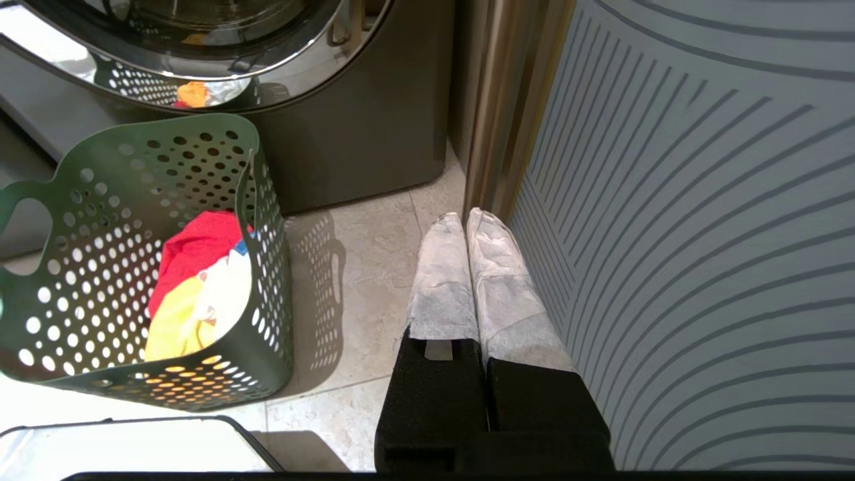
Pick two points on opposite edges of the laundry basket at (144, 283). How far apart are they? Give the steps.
True size: about 39.7 cm
Endpoints: (139, 124), (148, 404)
Apparent size = sqrt((148 - 139)^2 + (404 - 124)^2) = 280 px
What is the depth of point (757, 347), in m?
0.194
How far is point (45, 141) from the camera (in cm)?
65.7
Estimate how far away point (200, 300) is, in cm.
67.4
